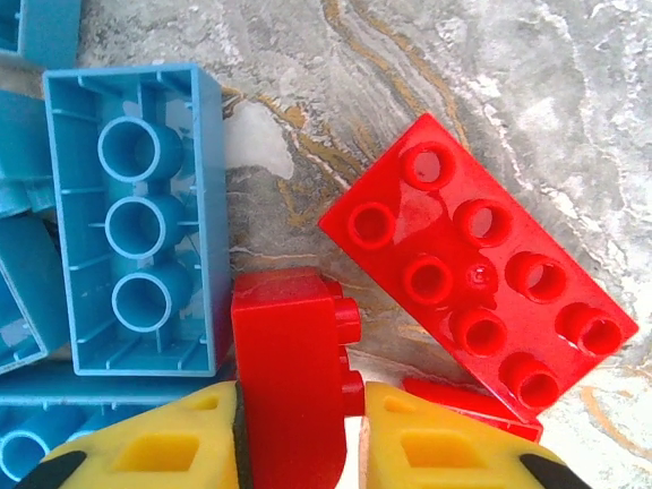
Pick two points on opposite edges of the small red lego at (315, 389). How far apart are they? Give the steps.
Real size ≈ 2.4 cm
Endpoints: (242, 396), (364, 385)
Size in the image = √((364 − 242)² + (396 − 385)²) = 122 px
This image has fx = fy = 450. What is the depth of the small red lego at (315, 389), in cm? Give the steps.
Depth = focal length × real size / size in the image = 450 × 2.4 / 122 = 8.9 cm
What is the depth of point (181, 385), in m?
0.109
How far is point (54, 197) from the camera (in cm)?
10.1
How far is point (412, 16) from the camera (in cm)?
10.2
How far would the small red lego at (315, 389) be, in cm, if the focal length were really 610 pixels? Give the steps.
Depth = focal length × real size / size in the image = 610 × 2.4 / 122 = 12.0 cm
